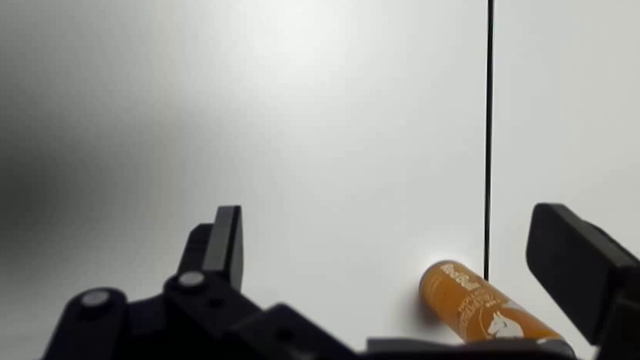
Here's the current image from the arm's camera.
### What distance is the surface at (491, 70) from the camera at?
Around 53.0 centimeters.

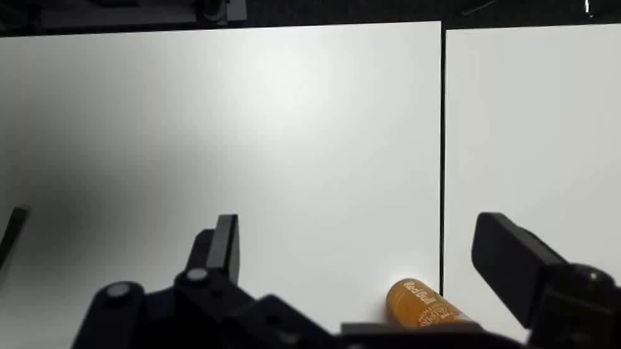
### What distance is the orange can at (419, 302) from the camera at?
Around 49.8 centimeters.

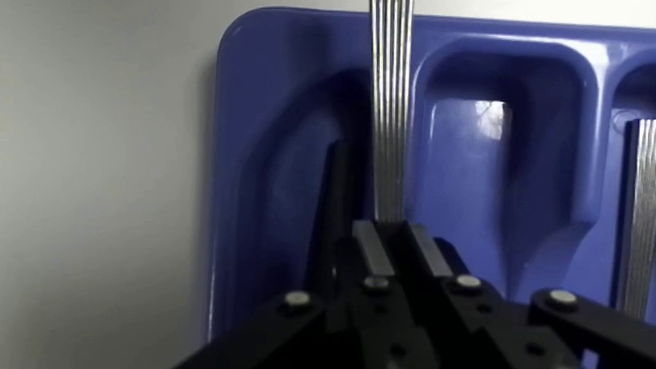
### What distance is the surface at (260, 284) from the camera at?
Around 24.3 centimeters.

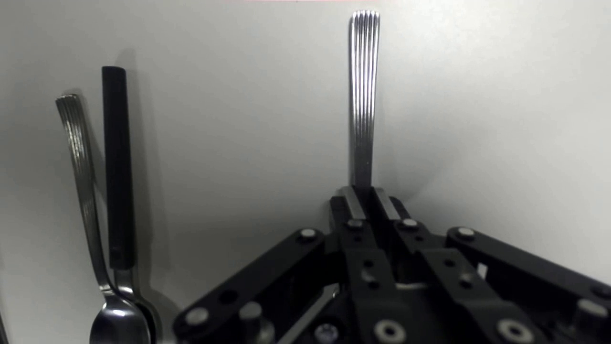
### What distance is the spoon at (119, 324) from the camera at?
Around 18.8 centimeters.

